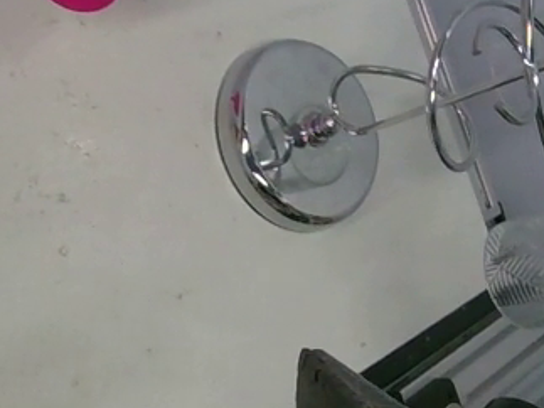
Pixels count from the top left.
[INFO] farther from lens, the spot at pixel (278, 17) or the spot at pixel (477, 203): the spot at pixel (477, 203)
[INFO] sensor-to-spot at pixel (275, 88) distance: 56 centimeters
[INFO] nearer of the spot at pixel (317, 294) and the spot at pixel (394, 64): the spot at pixel (317, 294)
[INFO] farthest of the spot at pixel (443, 184) and the spot at pixel (96, 147): the spot at pixel (443, 184)
